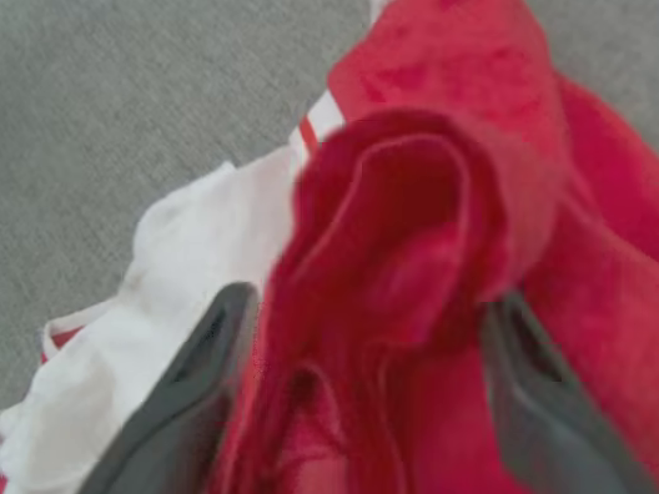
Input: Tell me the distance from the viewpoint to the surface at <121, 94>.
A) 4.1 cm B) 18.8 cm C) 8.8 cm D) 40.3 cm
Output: B)
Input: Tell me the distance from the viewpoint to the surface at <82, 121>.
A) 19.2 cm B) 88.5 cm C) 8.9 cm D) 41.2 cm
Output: A)
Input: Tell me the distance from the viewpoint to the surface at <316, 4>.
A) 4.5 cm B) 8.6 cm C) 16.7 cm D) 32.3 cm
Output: C)
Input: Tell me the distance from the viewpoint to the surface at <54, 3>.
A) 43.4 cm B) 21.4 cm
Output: B)
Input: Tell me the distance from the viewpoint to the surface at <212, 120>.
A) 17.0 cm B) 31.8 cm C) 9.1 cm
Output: A)
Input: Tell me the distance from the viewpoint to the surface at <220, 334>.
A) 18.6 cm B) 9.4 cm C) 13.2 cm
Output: B)
